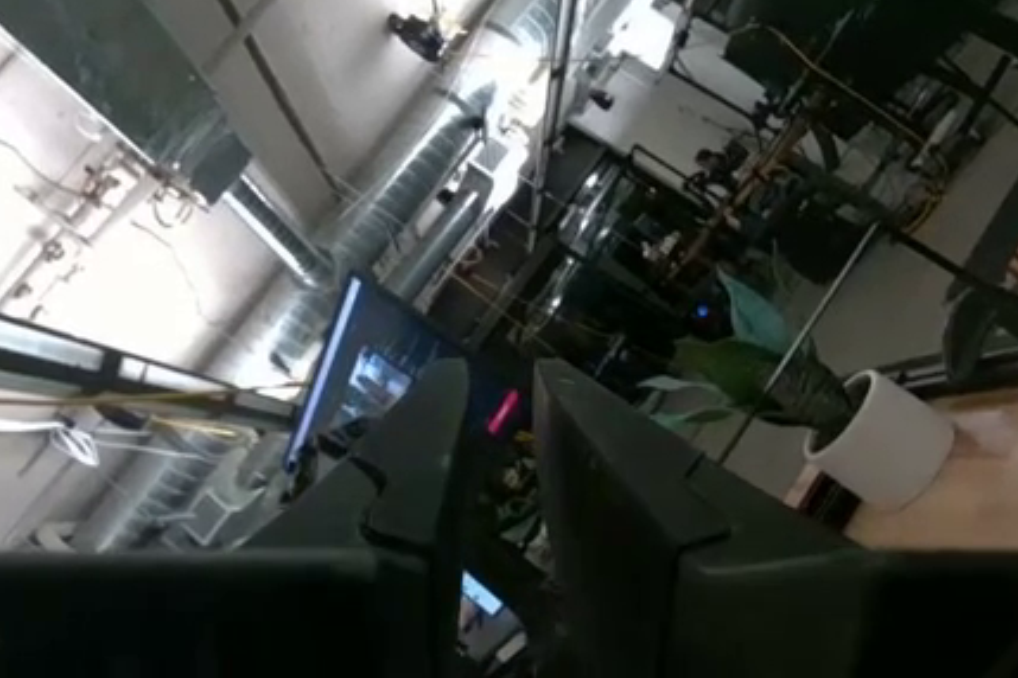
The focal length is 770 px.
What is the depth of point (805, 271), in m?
4.543
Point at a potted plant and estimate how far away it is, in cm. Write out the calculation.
Position in the image: (881, 439)
Edges: (676, 346), (938, 468)
Size in the image = √((938 − 676)² + (468 − 346)²) = 289 px
Physical size ≈ 22.6 cm
Distance = focal length × physical size / size in the image = 770 × 22.6 / 289 = 60.2 cm
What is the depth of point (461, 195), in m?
5.180
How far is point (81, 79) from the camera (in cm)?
214.2
